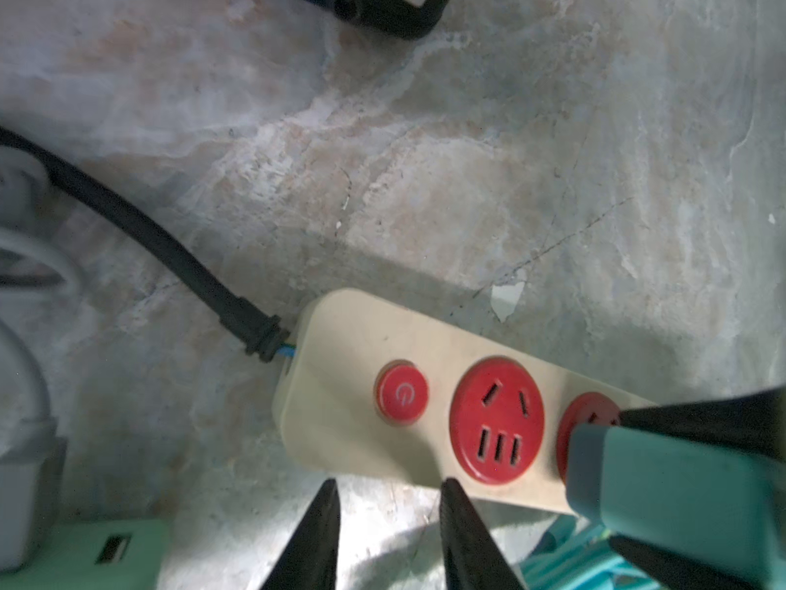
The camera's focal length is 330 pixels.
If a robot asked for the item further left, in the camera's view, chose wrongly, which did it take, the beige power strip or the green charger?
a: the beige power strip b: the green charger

a

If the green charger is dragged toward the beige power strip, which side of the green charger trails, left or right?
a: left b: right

a

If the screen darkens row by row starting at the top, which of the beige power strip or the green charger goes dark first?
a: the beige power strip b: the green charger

a

